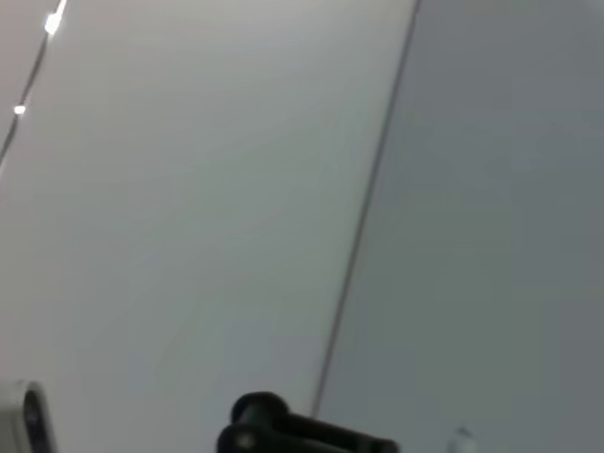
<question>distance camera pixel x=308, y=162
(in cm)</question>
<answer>92.8 centimeters</answer>
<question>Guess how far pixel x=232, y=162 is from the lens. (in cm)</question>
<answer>88.7 centimeters</answer>
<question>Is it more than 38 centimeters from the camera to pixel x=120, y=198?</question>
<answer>yes</answer>
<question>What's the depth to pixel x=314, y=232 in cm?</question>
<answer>91.9 centimeters</answer>
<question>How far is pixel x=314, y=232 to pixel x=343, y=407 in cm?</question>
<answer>18.0 centimeters</answer>
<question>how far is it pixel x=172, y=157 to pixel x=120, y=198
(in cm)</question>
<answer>6.5 centimeters</answer>
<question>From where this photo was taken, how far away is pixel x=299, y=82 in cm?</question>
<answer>93.7 centimeters</answer>
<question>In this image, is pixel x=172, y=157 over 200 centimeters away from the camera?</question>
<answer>no</answer>
